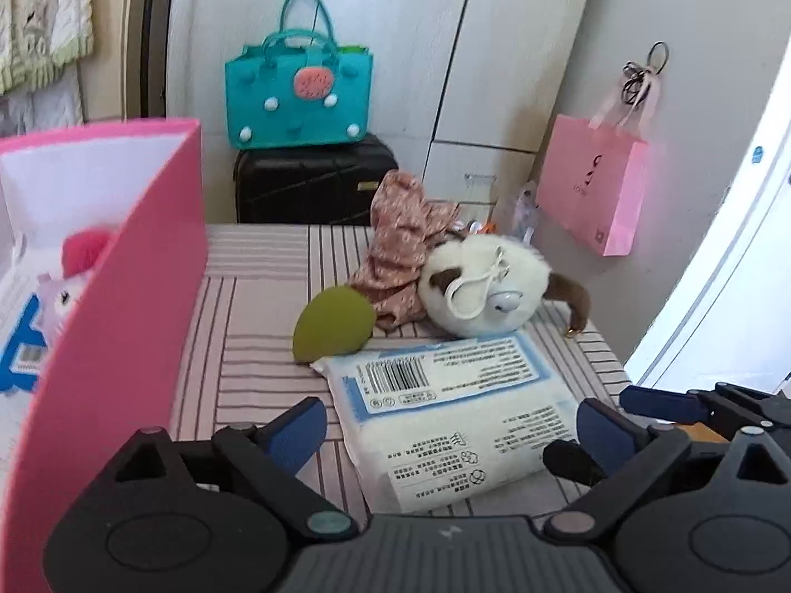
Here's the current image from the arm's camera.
the green ball at (335,322) grip opening: 48 millimeters
d(the black suitcase at (313,184), the teal bag at (289,96)): 193 millimeters
camera-nearest of the pink bag at (595,161) and the teal bag at (289,96): the teal bag
